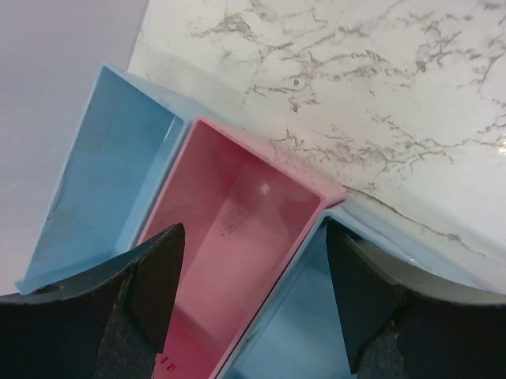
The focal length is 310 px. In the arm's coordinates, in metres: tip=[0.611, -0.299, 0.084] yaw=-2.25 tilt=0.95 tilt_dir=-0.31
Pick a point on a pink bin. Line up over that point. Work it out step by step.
Pink bin: at (247, 200)
Going straight down, the gripper lands at: (295, 217)
Error right in the picture: about -0.035 m
Error up in the picture: about 0.010 m
Picture right, in the arm's axes = (cos(yaw), sin(yaw)) = (cos(-2.25), sin(-2.25)) = (-0.628, -0.778)
Picture up, in the arm's axes = (-sin(yaw), cos(yaw)) = (0.778, -0.628)
Move = error right * picture right + error up * picture up = -0.035 * (-0.628, -0.778) + 0.010 * (0.778, -0.628) = (0.030, 0.021) m
New position = tip + move = (0.611, -0.299) + (0.030, 0.021) = (0.641, -0.278) m
Distance to move = sqrt(0.030^2 + 0.021^2) = 0.037 m
Lined up already (within 0.02 m)? 0.037 >= 0.02, so no
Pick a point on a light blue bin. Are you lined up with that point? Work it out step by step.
Light blue bin: at (136, 121)
Going straight down, the gripper lands at: (295, 217)
Error right in the picture: about -0.105 m
Error up in the picture: about 0.065 m
Picture right, in the arm's axes = (cos(yaw), sin(yaw)) = (cos(-2.25), sin(-2.25)) = (-0.628, -0.778)
Picture up, in the arm's axes = (-sin(yaw), cos(yaw)) = (0.778, -0.628)
Move = error right * picture right + error up * picture up = -0.105 * (-0.628, -0.778) + 0.065 * (0.778, -0.628) = (0.117, 0.041) m
New position = tip + move = (0.611, -0.299) + (0.117, 0.041) = (0.728, -0.258) m
Distance to move = sqrt(0.117^2 + 0.041^2) = 0.124 m
Lined up (within 0.02 m)? 0.124 >= 0.02, so no
